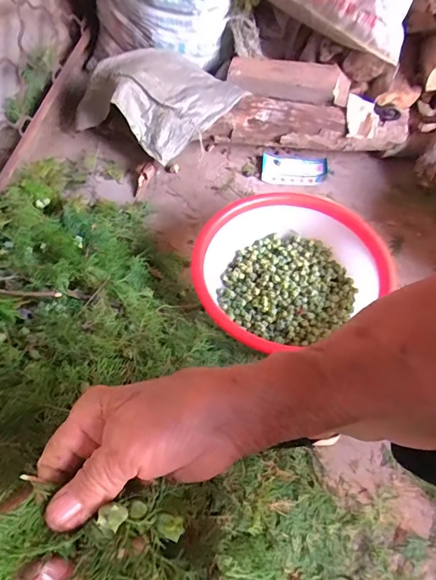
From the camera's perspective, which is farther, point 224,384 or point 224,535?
point 224,535

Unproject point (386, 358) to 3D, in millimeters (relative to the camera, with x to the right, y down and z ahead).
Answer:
(97, 39, 240)

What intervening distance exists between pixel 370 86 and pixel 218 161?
43.1 cm

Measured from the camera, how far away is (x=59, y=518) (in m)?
0.20

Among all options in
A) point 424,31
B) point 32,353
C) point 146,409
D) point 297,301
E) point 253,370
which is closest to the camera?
point 146,409

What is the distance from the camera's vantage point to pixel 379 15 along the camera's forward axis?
865mm

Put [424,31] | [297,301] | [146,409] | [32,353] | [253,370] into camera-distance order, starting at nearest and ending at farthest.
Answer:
1. [146,409]
2. [253,370]
3. [32,353]
4. [297,301]
5. [424,31]

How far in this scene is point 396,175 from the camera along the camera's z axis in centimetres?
101.9

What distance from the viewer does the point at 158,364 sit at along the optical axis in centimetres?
57.6

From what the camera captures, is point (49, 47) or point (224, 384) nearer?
point (224, 384)

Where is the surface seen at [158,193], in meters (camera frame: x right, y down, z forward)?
(-0.144, -0.233, 1.005)

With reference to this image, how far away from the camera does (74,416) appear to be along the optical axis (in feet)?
0.73

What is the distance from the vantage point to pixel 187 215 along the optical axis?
97.3 cm

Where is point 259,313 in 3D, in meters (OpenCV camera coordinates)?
(0.081, 0.046, 0.807)

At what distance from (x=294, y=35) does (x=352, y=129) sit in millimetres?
390

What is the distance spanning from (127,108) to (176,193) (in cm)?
21.5

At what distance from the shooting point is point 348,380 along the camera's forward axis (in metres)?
0.23

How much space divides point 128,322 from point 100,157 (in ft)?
1.96

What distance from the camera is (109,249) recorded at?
2.851ft

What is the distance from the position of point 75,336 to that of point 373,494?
0.53 m

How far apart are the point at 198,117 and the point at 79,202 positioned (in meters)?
0.33

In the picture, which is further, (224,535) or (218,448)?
(224,535)

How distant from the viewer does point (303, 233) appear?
0.88 m
